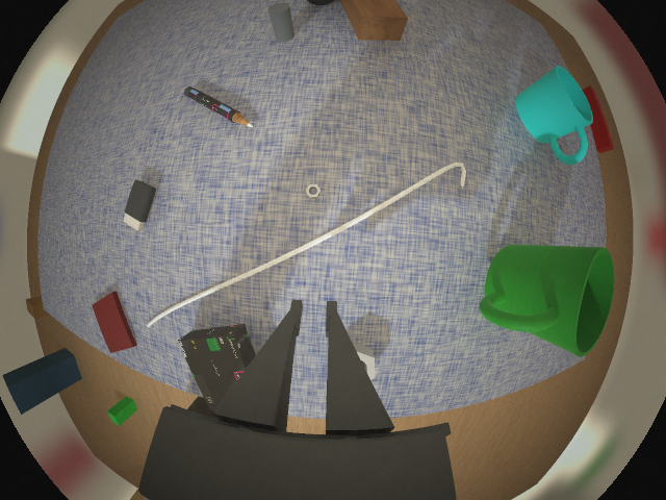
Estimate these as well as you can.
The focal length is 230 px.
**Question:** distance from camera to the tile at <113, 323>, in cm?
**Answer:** The camera is 16.2 centimetres from the tile at <113, 323>.

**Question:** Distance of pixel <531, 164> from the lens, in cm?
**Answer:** Looks like 16.8 centimetres.

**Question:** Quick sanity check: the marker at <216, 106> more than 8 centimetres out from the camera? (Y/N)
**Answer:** Y.

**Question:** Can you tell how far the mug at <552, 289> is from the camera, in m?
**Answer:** It's roughly 0.095 metres from the lens.

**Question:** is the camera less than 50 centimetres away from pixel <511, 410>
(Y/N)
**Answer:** N.

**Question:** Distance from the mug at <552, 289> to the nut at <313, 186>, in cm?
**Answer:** About 18.4 centimetres.

